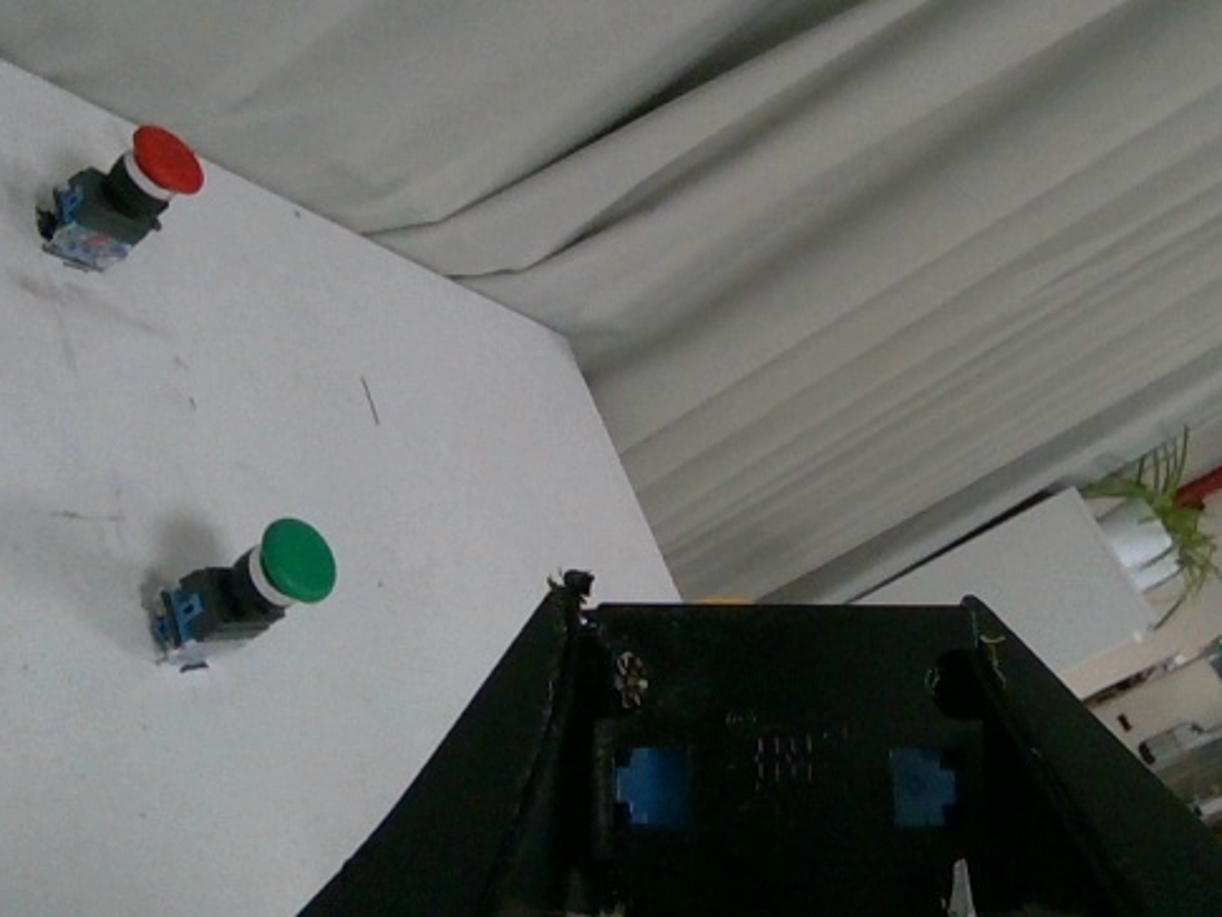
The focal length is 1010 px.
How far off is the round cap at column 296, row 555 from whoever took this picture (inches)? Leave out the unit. 16.2
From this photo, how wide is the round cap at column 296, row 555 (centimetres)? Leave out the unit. 3.1
